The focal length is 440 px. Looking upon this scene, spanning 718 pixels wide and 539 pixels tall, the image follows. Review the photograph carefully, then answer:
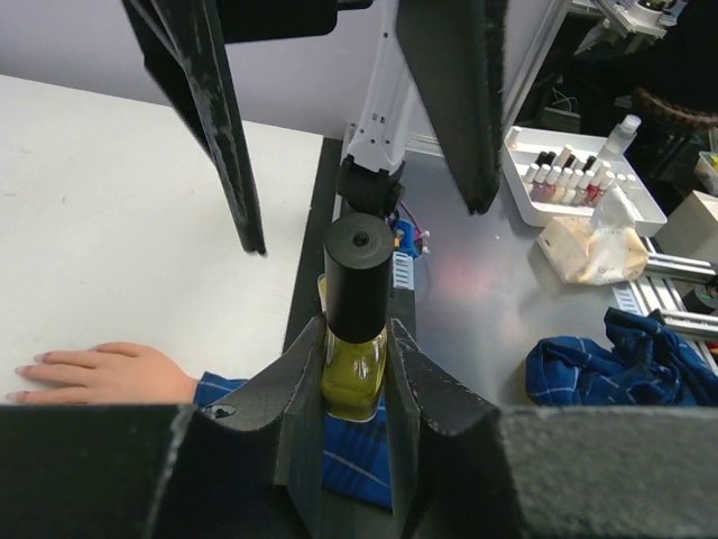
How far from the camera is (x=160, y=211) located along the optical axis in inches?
25.14

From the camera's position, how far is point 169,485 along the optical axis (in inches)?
1.45

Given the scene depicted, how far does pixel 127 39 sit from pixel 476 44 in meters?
0.872

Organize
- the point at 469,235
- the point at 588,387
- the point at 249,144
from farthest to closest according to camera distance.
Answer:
the point at 249,144
the point at 469,235
the point at 588,387

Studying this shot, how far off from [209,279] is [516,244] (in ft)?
1.604

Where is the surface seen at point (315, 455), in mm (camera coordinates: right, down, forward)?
(-12, 47, 115)

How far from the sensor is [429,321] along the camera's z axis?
0.600 metres

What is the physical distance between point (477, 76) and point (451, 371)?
494 millimetres

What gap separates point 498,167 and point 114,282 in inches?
22.13

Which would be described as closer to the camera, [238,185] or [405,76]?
[238,185]

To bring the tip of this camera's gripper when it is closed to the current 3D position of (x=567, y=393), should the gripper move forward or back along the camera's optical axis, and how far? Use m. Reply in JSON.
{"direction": "forward", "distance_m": 0.349}

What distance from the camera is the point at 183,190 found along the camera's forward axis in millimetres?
674

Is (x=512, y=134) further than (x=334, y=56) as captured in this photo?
Yes

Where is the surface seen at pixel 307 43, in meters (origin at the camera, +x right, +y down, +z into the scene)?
(-0.093, -0.404, 0.759)

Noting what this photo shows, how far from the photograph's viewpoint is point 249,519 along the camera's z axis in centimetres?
6.0

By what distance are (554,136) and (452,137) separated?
0.904m

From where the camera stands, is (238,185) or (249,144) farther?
(249,144)

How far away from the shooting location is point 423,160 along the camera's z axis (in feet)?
2.759

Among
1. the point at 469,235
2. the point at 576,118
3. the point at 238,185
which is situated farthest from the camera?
the point at 576,118

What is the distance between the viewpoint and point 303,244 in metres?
0.650

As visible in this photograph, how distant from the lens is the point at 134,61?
0.786 m

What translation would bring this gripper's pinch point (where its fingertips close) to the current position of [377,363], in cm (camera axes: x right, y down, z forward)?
(0.6, 0.7, -2.7)

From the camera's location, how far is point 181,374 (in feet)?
1.499

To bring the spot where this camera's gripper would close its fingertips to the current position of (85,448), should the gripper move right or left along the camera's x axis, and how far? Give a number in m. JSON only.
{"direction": "left", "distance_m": 0.019}

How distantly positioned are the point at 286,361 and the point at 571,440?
80 millimetres

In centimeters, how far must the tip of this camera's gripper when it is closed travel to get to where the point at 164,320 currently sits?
44.8

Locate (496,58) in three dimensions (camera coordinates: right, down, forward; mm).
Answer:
(30, -49, 98)
